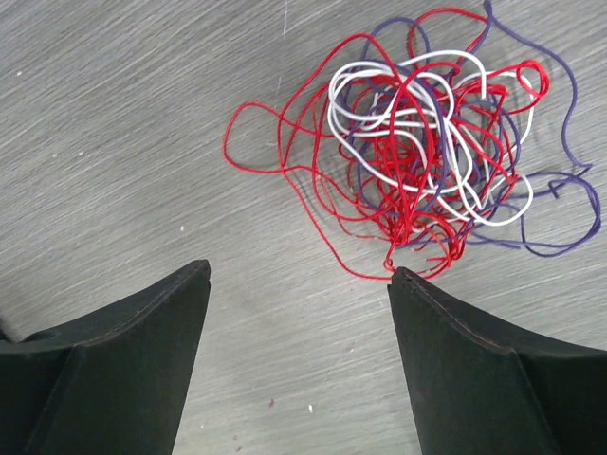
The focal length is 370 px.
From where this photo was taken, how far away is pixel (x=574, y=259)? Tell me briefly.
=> Pixel (x=574, y=259) has a depth from the camera of 25.2 cm.
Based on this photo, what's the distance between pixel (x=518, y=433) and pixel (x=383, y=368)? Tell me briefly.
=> A straight line from pixel (x=518, y=433) to pixel (x=383, y=368) would be 25.3 cm long.
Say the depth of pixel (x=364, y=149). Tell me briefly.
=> The depth of pixel (x=364, y=149) is 24.2 cm.
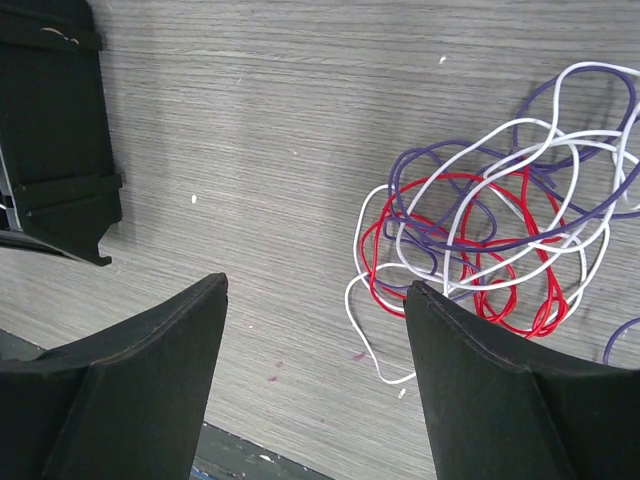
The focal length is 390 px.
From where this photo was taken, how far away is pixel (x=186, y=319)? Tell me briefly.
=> Pixel (x=186, y=319) has a depth from the camera of 10.7 cm.
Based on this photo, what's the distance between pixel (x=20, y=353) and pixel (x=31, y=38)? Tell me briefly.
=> A straight line from pixel (x=20, y=353) to pixel (x=31, y=38) would be 33.1 cm long.
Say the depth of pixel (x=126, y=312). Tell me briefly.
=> The depth of pixel (x=126, y=312) is 32.0 cm.
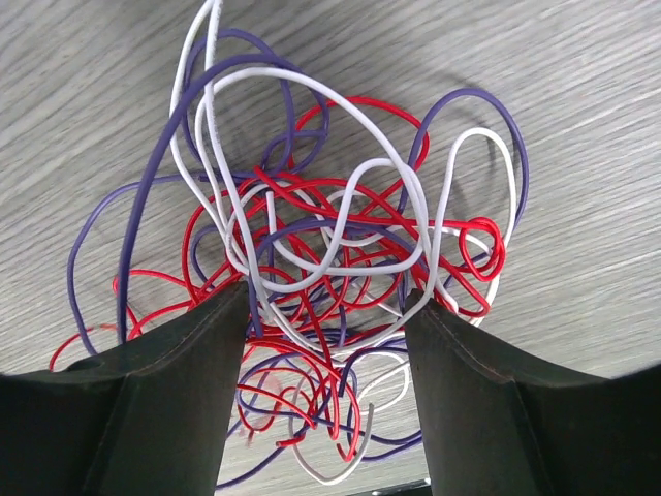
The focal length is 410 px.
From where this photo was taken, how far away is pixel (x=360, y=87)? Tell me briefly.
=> Pixel (x=360, y=87) has a depth from the camera of 11.8 cm.
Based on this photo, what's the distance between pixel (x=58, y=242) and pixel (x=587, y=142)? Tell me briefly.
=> A straight line from pixel (x=58, y=242) to pixel (x=587, y=142) would be 19.0 cm long.
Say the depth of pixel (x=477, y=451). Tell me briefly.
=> The depth of pixel (x=477, y=451) is 7.6 cm.
